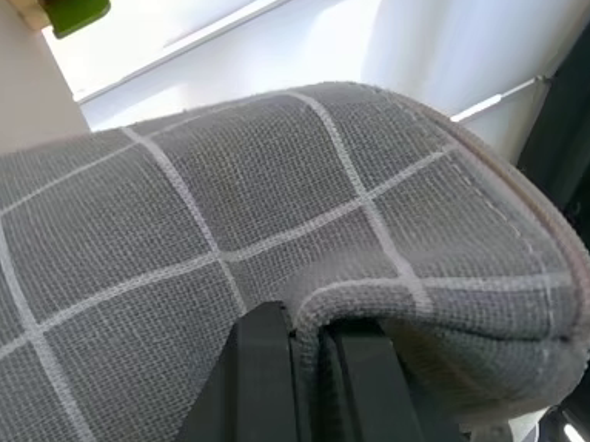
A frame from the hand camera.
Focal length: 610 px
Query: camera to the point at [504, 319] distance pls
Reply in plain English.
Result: Roughly 9.3 cm.
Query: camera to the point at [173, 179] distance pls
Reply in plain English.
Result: Roughly 12.6 cm.
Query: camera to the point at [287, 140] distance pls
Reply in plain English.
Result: Roughly 12.9 cm.
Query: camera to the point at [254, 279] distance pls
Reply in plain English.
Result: Roughly 11.2 cm.
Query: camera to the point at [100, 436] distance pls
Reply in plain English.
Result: Roughly 8.9 cm.
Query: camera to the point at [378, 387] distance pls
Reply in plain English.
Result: Roughly 7.1 cm.
